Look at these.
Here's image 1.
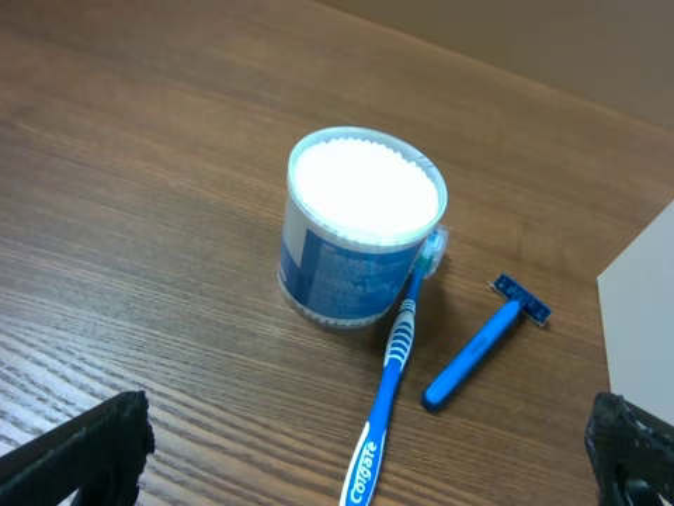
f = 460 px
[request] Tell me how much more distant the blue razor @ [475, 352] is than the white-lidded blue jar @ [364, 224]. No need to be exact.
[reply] The depth of the blue razor @ [475, 352] minus the depth of the white-lidded blue jar @ [364, 224] comes out to 4 centimeters.
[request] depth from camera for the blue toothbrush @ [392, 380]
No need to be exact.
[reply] The camera sees the blue toothbrush @ [392, 380] at a depth of 24 centimeters.
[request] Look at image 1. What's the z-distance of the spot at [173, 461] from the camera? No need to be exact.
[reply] Seen from the camera, the spot at [173, 461] lies at a depth of 20 centimeters.
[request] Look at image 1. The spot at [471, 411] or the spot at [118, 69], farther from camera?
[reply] From the camera's viewpoint, the farther of the spot at [471, 411] and the spot at [118, 69] is the spot at [118, 69].
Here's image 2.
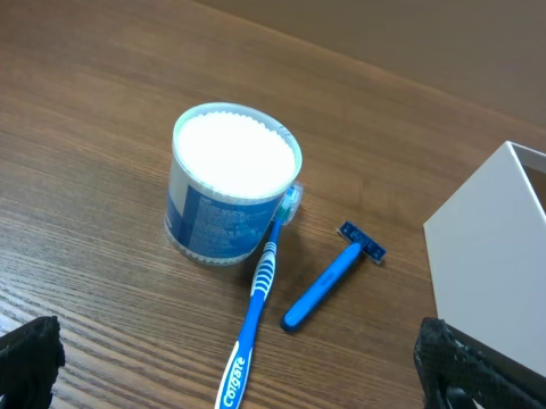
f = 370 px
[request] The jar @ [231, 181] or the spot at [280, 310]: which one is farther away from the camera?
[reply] Comparing the jar @ [231, 181] with the spot at [280, 310], the object at greater depth is the spot at [280, 310].
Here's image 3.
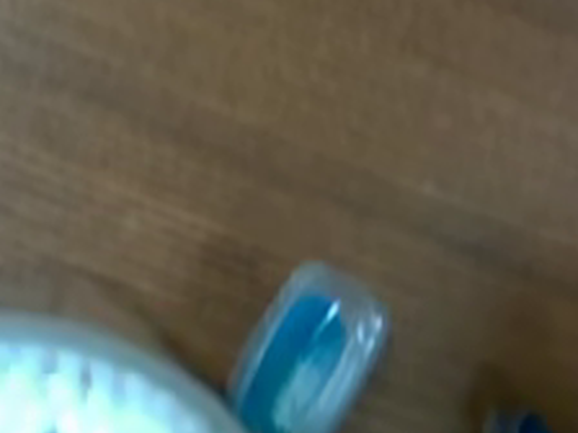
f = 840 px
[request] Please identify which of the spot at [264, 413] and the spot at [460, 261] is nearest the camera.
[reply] In the comparison between the spot at [264, 413] and the spot at [460, 261], the closer to the camera is the spot at [264, 413].
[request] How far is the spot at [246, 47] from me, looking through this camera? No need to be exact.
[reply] From the look of it, the spot at [246, 47] is 18 centimeters from the camera.
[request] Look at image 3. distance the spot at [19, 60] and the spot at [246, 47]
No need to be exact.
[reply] The spot at [19, 60] and the spot at [246, 47] sit about 5 centimeters from each other.
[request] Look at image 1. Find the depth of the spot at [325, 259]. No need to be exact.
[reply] Measured from the camera, the spot at [325, 259] is 22 centimeters away.
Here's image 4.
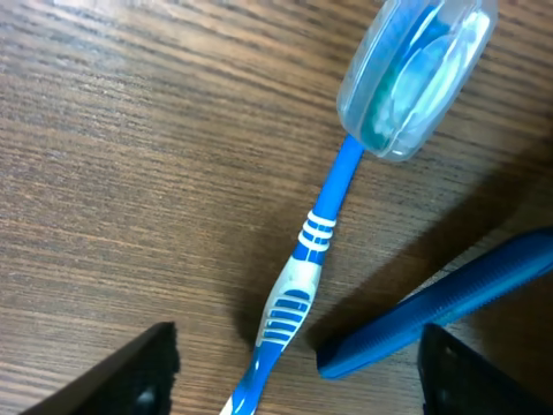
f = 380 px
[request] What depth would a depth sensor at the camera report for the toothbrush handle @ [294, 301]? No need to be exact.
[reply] Measured from the camera, the toothbrush handle @ [294, 301] is 12 centimeters away.
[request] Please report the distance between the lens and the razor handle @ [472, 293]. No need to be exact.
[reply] The scene depth at the razor handle @ [472, 293] is 10 centimeters.
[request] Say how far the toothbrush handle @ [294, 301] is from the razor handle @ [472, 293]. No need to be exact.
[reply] Measured in 3D, the distance from the toothbrush handle @ [294, 301] to the razor handle @ [472, 293] is 5 centimeters.
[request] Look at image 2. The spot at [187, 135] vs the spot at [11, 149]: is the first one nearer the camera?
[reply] yes
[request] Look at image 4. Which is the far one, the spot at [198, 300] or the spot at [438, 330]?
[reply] From the camera's viewpoint, the farther of the spot at [198, 300] and the spot at [438, 330] is the spot at [198, 300].
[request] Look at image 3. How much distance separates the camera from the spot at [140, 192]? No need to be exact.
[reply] The camera is separated from the spot at [140, 192] by 18 centimeters.
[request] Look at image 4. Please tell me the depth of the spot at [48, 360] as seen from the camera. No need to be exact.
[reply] Measured from the camera, the spot at [48, 360] is 14 centimeters away.
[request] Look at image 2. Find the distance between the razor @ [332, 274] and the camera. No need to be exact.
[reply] The photo places the razor @ [332, 274] at a depth of 27 centimeters.
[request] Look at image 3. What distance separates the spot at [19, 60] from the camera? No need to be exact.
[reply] Looking through the camera, the spot at [19, 60] is about 17 centimeters away.
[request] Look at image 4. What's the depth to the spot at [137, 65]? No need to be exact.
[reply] Relative to the camera, the spot at [137, 65] sits at a depth of 9 centimeters.
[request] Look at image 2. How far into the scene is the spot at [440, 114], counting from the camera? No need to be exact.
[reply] The spot at [440, 114] lies at roughly 53 centimeters from the camera.
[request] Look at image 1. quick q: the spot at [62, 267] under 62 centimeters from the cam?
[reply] yes
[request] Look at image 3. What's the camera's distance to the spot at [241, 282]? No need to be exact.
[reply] Relative to the camera, the spot at [241, 282] sits at a depth of 18 centimeters.
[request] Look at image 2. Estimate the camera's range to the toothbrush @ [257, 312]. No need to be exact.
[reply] Looking through the camera, the toothbrush @ [257, 312] is about 24 centimeters away.
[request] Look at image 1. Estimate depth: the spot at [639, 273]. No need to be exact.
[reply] The camera is separated from the spot at [639, 273] by 28 centimeters.
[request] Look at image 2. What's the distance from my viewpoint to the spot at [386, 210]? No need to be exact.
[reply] The distance from the camera to the spot at [386, 210] is 36 centimeters.
